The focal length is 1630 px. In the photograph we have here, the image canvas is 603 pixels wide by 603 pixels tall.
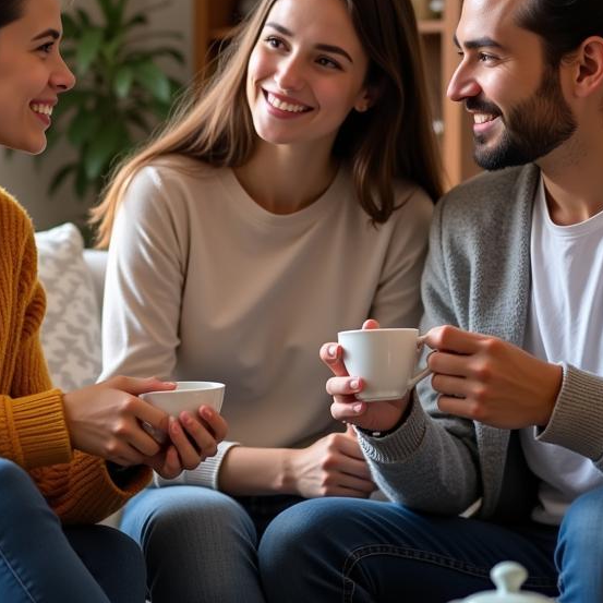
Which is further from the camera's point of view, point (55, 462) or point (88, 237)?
point (88, 237)

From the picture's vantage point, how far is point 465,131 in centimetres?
462

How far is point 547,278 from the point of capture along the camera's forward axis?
7.38 feet

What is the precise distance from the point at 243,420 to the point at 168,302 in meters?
0.21

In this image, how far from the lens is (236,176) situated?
252cm

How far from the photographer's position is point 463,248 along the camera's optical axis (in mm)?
2315

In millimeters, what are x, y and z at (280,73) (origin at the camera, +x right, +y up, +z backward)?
(-31, 338, -2406)

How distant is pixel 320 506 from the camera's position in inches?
82.3

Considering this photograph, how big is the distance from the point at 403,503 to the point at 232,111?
707 mm

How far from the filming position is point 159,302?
2386mm

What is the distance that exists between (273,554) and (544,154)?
66 centimetres

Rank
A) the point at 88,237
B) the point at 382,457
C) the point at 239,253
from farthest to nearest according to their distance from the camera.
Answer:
1. the point at 88,237
2. the point at 239,253
3. the point at 382,457

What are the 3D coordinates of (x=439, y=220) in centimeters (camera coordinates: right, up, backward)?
(20, 12, -238)

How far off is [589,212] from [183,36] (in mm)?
3190

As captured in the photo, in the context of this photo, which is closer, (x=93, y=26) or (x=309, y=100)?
(x=309, y=100)

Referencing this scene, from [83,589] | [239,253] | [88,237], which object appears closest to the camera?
[83,589]

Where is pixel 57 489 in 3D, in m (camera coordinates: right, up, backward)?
(-0.31, -0.24, -2.05)

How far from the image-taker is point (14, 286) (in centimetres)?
214

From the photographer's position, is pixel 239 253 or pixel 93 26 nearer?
pixel 239 253

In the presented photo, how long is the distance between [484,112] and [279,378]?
0.50 m

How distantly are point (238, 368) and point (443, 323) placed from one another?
1.02 feet

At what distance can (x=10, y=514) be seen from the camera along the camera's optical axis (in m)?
1.66

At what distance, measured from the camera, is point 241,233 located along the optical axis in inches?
97.0
